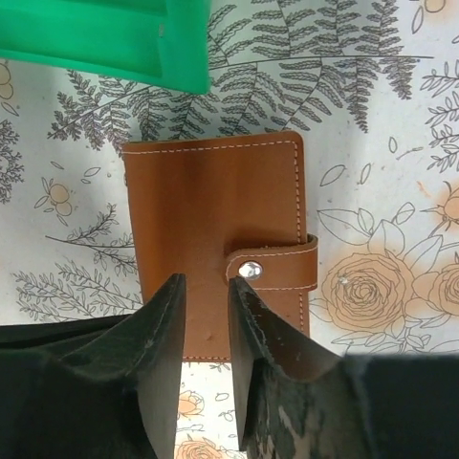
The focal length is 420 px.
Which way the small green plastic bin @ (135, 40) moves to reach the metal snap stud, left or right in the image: right.
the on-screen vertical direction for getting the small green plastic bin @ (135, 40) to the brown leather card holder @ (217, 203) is down
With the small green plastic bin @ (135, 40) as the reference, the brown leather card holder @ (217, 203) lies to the right in the picture.
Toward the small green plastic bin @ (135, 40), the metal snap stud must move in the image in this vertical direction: up.
